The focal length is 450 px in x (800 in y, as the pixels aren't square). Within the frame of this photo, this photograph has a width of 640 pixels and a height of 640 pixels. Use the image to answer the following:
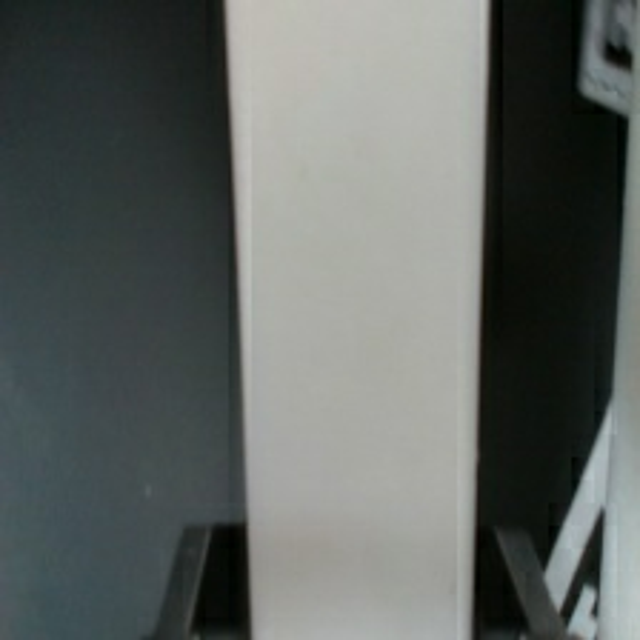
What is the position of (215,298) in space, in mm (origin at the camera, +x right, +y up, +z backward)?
(-28, 2, -118)

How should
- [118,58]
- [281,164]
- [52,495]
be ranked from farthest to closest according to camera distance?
[52,495] > [118,58] > [281,164]

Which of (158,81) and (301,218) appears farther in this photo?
(158,81)

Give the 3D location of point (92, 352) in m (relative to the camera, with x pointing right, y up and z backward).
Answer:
(-0.060, -0.005, -0.117)

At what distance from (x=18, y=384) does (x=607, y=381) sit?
16.8 centimetres

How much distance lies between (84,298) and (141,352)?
0.015 meters

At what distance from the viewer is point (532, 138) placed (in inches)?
4.68

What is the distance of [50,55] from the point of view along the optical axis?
0.326ft

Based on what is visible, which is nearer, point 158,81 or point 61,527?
point 158,81

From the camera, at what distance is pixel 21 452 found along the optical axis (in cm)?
12.0

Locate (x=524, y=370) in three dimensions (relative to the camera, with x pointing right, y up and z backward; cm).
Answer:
(6.0, -0.9, -13.6)

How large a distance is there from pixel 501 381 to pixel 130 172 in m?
0.108

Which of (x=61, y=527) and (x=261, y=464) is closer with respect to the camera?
(x=261, y=464)

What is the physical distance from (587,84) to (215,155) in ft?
0.313

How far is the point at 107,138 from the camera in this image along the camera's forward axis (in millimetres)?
105

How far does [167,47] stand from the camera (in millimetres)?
102

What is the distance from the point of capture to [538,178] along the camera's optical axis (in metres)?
0.122

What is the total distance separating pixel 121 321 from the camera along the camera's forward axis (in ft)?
0.380

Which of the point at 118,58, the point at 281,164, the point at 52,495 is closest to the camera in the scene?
the point at 281,164

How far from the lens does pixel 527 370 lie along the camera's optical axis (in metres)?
0.136

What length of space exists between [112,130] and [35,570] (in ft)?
0.254

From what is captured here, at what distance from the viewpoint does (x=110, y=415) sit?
12.1cm

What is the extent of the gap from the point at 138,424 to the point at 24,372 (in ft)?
0.093
